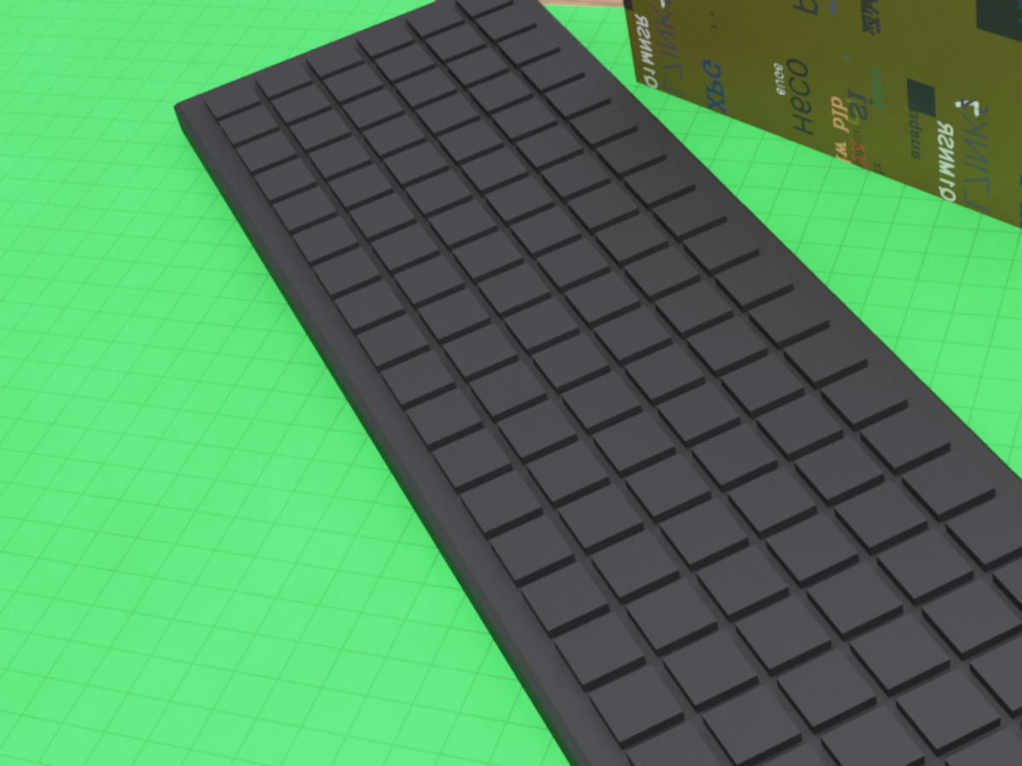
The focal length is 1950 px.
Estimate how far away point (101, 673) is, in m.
0.497
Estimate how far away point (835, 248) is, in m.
0.570
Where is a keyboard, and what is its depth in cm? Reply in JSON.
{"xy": [627, 406], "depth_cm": 51.1}
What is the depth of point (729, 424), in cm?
50.0
